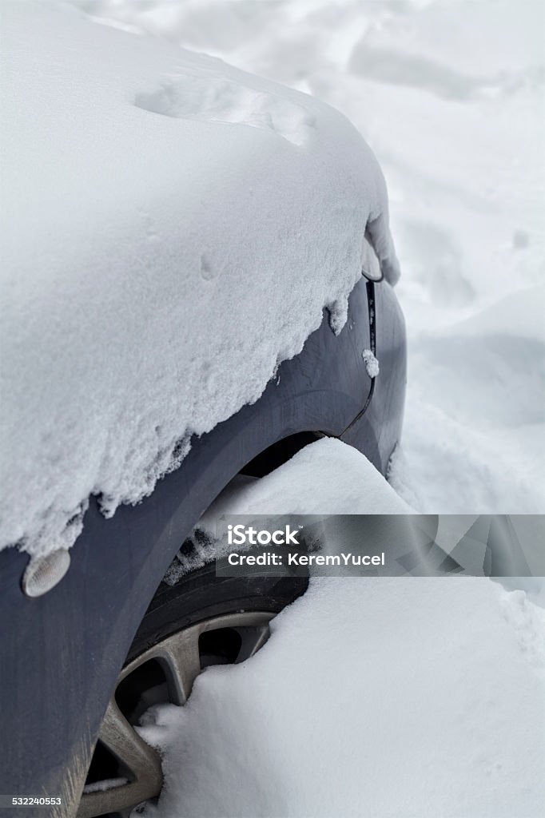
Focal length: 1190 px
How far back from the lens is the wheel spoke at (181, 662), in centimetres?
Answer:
Roughly 194.0 cm.
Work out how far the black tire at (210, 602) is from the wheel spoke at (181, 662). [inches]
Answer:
Roughly 4.4 in.
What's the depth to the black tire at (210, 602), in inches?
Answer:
Roughly 75.7 in.
